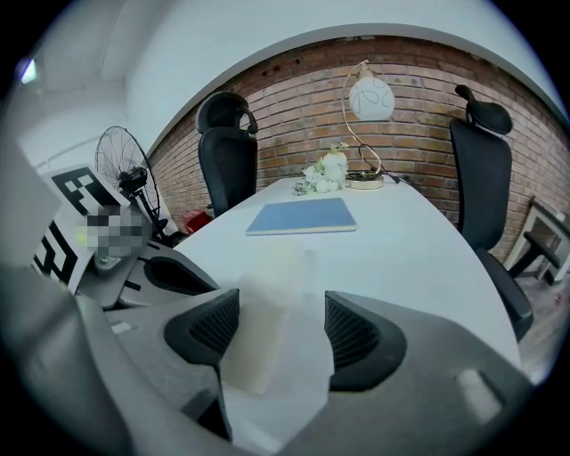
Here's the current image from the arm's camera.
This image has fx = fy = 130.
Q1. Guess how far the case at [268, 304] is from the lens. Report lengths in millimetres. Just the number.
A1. 137

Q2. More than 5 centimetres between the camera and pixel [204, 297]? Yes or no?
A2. Yes.

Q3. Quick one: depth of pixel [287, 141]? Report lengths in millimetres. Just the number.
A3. 670

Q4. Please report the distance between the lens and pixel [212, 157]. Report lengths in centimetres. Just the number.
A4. 32.5

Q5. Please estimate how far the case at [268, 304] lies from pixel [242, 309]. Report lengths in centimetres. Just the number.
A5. 3.1

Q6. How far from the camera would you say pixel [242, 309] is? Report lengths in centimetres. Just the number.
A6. 13.6

